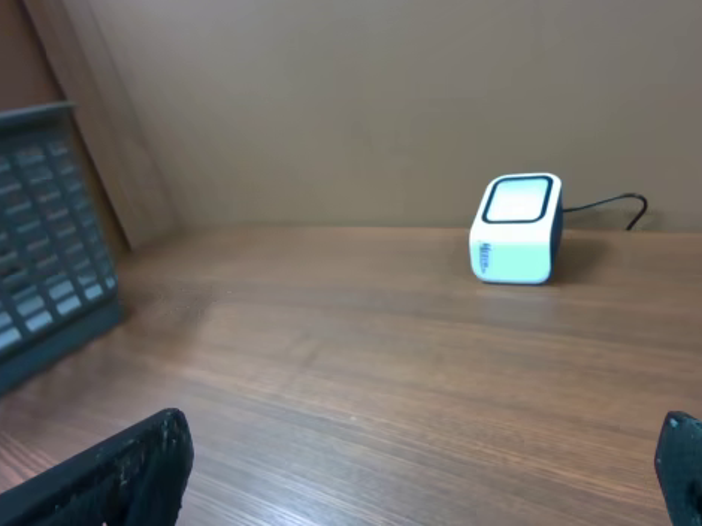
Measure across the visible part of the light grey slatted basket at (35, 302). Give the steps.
Physical size ≈ 30.8 cm
Edge pixels: (35, 108), (35, 371)
Size in the image = 371 − 108 = 263 px
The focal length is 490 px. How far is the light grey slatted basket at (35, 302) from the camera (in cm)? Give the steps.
Depth = focal length × physical size ÷ size in the image = 490 × 30.8 ÷ 263 = 57.4 cm
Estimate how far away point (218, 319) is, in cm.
60.3
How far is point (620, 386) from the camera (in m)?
0.36
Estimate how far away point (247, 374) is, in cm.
47.8
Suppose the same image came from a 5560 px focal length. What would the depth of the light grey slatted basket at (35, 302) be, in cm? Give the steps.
Depth = focal length × physical size ÷ size in the image = 5560 × 30.8 ÷ 263 = 651.1 cm
